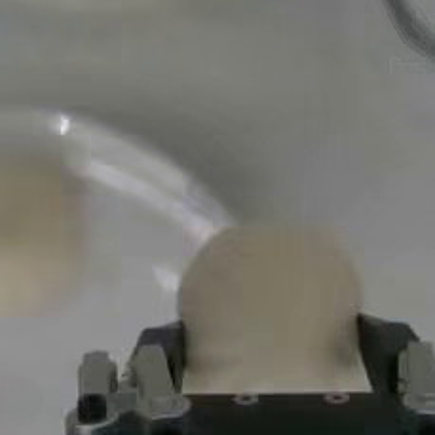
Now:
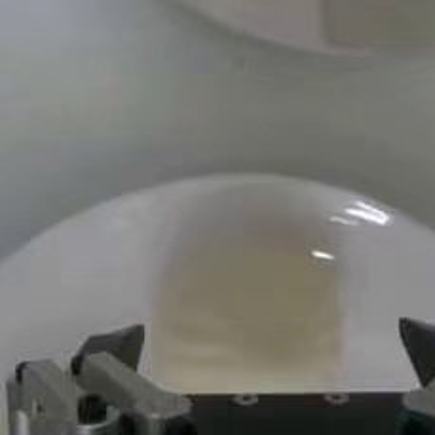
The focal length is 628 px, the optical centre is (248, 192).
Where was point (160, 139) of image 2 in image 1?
out of view
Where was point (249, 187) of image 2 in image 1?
out of view
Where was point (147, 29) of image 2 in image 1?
out of view
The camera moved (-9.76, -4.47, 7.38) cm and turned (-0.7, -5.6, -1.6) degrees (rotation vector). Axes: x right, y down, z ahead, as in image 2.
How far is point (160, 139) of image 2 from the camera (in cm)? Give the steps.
Match in image 1: out of view, so can't triangulate
Depth by eye: about 27.9 cm
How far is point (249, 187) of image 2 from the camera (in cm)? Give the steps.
Match in image 1: out of view, so can't triangulate
Depth by eye: about 26.1 cm
